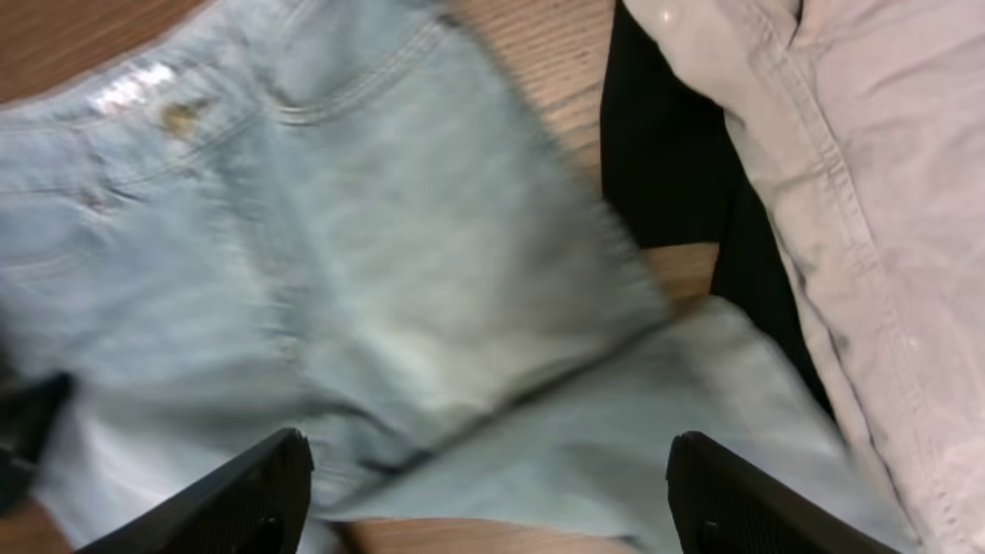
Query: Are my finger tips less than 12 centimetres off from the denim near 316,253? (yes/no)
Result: No.
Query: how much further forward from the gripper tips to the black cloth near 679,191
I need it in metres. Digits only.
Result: 0.17
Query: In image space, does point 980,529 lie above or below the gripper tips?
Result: Below.
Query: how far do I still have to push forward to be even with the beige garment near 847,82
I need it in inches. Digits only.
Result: 5
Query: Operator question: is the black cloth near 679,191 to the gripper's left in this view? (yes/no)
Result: No.
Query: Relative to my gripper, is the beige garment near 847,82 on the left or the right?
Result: right
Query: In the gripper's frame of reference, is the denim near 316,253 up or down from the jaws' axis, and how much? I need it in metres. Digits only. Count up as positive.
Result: -0.04
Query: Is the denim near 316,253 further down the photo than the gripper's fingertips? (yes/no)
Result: No.
